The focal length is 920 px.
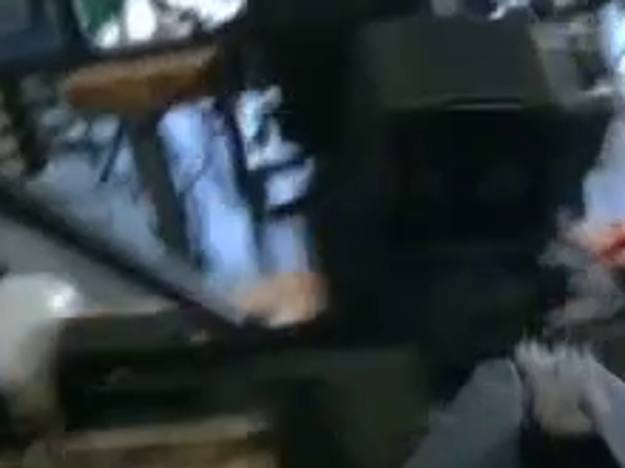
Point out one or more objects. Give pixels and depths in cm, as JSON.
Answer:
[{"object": "pale tuft", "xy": [558, 381], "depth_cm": 9.5}]

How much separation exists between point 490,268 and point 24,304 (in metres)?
0.349

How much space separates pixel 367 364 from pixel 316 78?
3.88 inches

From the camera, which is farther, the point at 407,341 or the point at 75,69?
the point at 75,69

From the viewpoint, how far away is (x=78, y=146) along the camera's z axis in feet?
6.027

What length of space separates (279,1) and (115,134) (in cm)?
158.9

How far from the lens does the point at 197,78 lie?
5.238 ft

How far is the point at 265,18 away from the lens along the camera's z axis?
0.823ft

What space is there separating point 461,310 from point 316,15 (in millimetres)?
90

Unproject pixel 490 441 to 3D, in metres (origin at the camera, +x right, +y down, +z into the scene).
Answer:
(0.016, 0.018, 0.081)

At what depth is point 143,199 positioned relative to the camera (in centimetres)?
179.6

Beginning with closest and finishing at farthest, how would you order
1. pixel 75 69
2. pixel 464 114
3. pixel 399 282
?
pixel 464 114 → pixel 399 282 → pixel 75 69

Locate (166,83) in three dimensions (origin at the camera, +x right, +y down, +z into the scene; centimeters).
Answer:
(-23.2, -24.8, 160.0)

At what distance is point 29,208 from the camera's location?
579mm

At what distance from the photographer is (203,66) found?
1.592 metres

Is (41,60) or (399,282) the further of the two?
(41,60)

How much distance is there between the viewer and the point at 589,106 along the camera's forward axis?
0.195 m

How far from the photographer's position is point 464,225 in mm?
216
